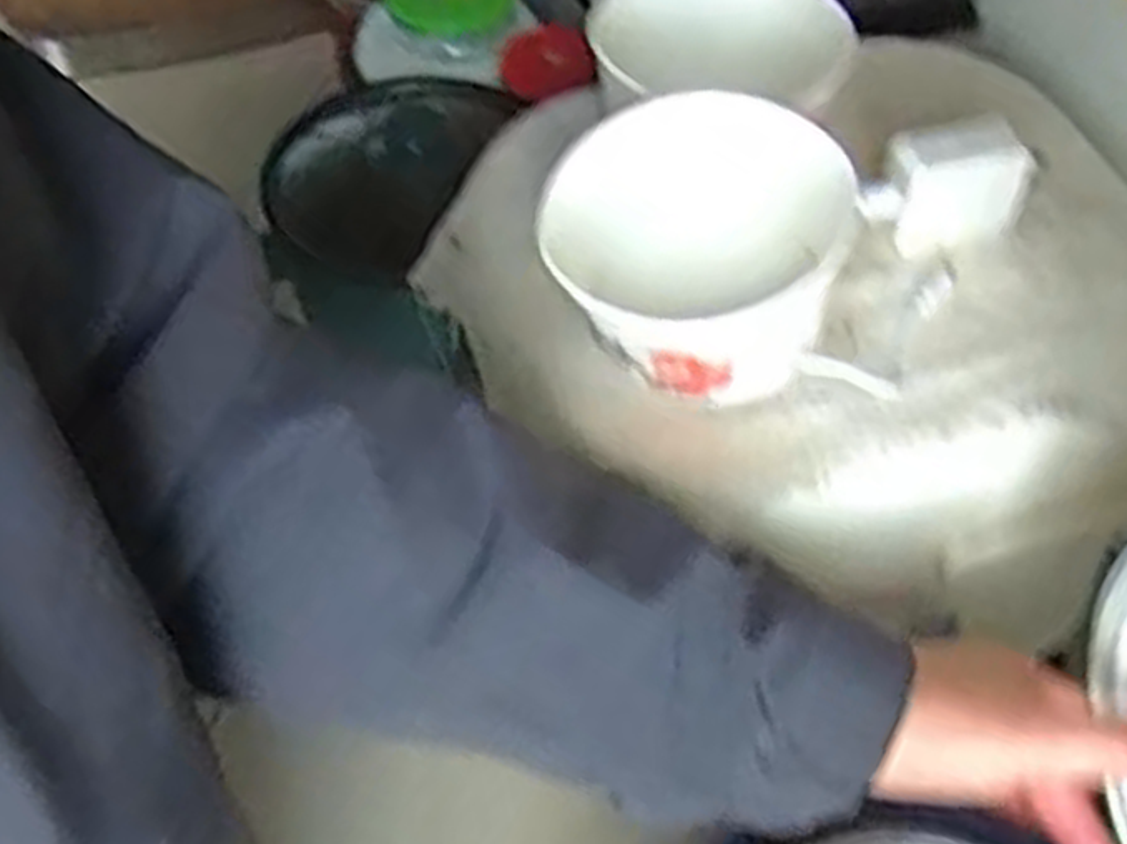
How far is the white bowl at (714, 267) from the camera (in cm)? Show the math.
Edges: (533, 228), (862, 228)
True span ≈ 12.4 cm
Span in the image = 862 - 533 = 329 px
Focal length ≈ 1280 px
Depth = focal length · true span / span in the image = 1280 · 12.4 / 329 = 48.2 cm
